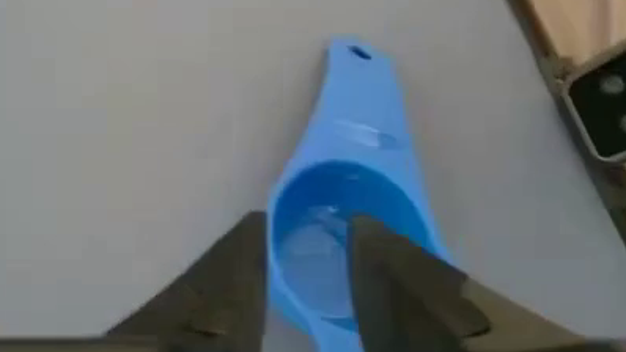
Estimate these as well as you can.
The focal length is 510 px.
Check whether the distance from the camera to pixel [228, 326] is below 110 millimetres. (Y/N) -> Y.
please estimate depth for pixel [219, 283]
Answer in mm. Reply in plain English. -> The camera sees pixel [219, 283] at a depth of 72 millimetres.
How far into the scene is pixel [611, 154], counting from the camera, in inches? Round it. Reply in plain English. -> The range from the camera to pixel [611, 154] is 9 inches.
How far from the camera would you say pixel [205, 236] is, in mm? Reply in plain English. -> In camera coordinates, pixel [205, 236] has a depth of 162 millimetres.
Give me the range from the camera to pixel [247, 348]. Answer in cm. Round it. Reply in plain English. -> The distance from the camera to pixel [247, 348] is 7 centimetres.
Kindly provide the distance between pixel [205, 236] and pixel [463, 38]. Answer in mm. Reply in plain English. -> The segment joining pixel [205, 236] and pixel [463, 38] has a length of 157 millimetres.
